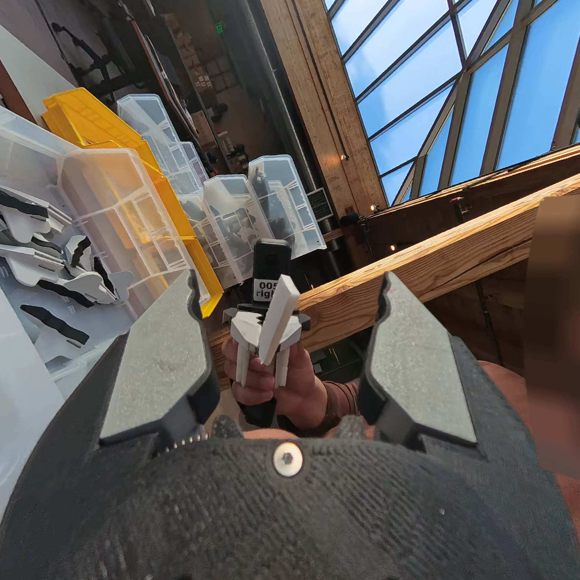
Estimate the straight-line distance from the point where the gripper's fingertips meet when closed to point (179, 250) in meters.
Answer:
0.45

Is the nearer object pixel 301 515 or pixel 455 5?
pixel 301 515

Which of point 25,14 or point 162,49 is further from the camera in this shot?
point 162,49

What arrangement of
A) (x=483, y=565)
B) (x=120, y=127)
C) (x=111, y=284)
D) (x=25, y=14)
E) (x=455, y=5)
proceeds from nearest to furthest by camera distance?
(x=483, y=565) < (x=111, y=284) < (x=120, y=127) < (x=25, y=14) < (x=455, y=5)

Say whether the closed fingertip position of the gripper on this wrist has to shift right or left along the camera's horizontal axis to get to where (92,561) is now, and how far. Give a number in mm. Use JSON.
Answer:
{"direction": "left", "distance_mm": 31}

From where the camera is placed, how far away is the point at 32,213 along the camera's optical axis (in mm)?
351

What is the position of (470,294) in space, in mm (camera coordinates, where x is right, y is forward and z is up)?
(2331, 3148, -64)

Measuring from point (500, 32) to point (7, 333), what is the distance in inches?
223.61

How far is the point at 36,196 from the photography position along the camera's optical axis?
0.43m

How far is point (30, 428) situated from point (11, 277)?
0.35 metres

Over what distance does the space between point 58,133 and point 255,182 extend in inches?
20.04

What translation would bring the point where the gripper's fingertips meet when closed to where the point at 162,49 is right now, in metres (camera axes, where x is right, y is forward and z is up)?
(-1.659, 3.019, 3.124)

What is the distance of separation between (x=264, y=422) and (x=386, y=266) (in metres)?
0.75

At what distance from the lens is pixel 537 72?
282.1 centimetres

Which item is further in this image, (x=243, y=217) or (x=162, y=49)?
(x=162, y=49)

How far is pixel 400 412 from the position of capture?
0.06m

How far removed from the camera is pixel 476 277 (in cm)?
88.2

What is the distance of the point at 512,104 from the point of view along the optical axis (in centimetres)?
308.1

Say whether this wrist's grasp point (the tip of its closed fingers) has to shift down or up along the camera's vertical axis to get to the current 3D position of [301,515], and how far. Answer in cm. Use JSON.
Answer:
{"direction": "down", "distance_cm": 5.5}

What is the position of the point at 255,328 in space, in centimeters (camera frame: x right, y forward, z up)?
(-2.7, 18.9, -3.0)

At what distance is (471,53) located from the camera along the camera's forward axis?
3672mm

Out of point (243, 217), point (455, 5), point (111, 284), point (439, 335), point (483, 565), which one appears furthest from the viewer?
point (455, 5)

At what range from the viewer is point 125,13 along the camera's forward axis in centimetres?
267.8

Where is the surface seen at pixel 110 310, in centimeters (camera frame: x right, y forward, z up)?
(-35.6, 48.2, -4.0)

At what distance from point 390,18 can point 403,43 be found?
1.773 feet

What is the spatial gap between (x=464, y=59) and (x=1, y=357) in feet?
19.20

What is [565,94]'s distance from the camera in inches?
97.19
